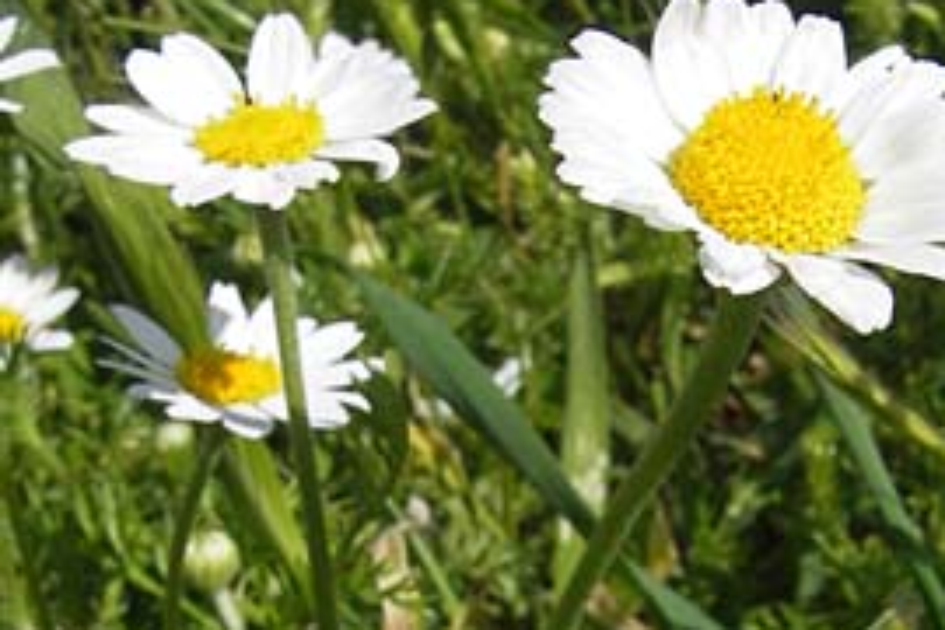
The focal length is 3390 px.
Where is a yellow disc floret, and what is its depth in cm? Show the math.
Pixel: (771, 173)
Edges: (691, 138), (859, 211)
Span in the image = √((859 - 691)² + (211 - 138)²) = 183 px
Real span ≈ 1.3 cm
Depth = focal length · real span / span in the image = 3390 · 1.3 / 183 = 24.1 cm
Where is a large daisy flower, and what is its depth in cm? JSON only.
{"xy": [778, 152], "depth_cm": 23.8}
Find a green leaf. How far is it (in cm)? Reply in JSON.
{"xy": [687, 617], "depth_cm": 30.7}
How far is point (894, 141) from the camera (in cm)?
24.4
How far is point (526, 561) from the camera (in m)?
0.34
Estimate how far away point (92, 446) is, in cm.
33.6
